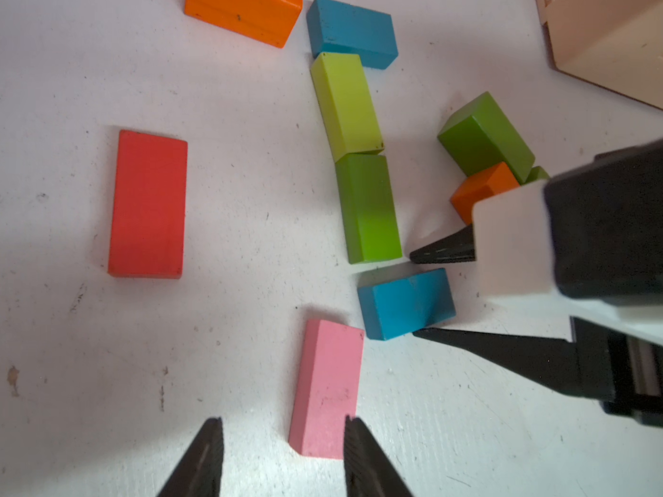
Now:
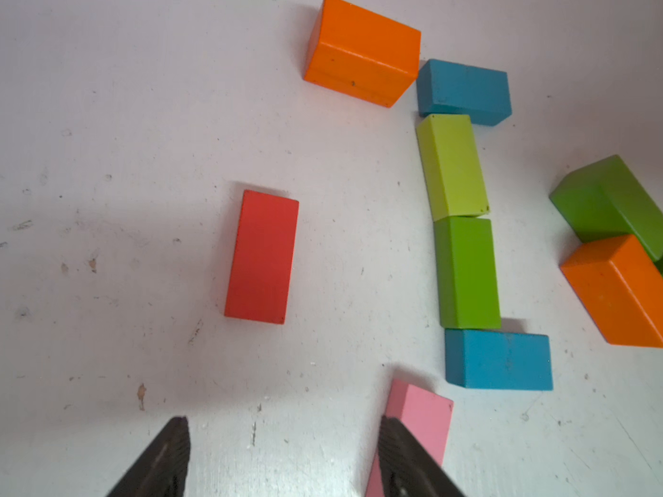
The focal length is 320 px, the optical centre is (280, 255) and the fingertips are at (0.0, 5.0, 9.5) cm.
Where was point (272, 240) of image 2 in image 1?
[159, 187]
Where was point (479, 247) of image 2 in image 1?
[376, 183]
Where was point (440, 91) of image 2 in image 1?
[329, 29]
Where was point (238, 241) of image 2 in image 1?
[117, 190]
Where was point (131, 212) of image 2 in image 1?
out of view
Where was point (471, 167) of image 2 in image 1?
[364, 105]
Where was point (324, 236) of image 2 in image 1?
[223, 182]
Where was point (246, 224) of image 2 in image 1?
[125, 170]
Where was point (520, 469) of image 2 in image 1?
[429, 385]
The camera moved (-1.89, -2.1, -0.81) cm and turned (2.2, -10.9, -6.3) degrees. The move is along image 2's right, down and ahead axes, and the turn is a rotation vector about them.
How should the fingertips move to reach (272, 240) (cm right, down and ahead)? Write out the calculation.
Same point in image 1: (159, 187)
Lens distortion: small
Without the rotation = (159, 187) rotated by (-2.2, 10.9, 6.3) degrees = (232, 194)
Shift in y = 194 - 240 = -46 px
Pixels from centre = 194 - 255 = -61 px
Depth = (focal length * move down - pixels from centre * move ahead) / shift = (320 * (-2.1) - (-61) * (-0.81)) / (-46) = (-672 - 49.41) / (-46) = -721.41 / (-46) = 15.7 cm
Right of the camera = (x - centre x) * depth / focal length = (272 - 280) * 15.7 / 320 = -0.4 cm
Down from the camera = (y - centre y) * depth / focal length = (240 - 255) * 15.7 / 320 = -0.7 cm
Offset = (right, down, depth) - fingertips = (-0.4, -0.7, 15.7) - (0.0, 5.0, 9.5) = (-0.4, -5.7, 6.2) cm
Between the fingers? no
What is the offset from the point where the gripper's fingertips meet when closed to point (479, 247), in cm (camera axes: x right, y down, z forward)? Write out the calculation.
Same point in image 1: (376, 183)
Lens distortion: small, but non-square pixels can throw off triangulation
Estimated depth ~ 18.7 cm
Right of the camera = (x - centre x) * depth / focal length = (479 - 280) * 18.7 / 320 = 11.6 cm
Down from the camera = (y - centre y) * depth / focal length = (247 - 255) * 18.7 / 320 = -0.5 cm
Offset = (right, down, depth) - fingertips = (11.6, -0.5, 18.7) - (0.0, 5.0, 9.5) = (11.6, -5.5, 9.2) cm
Between the fingers? no
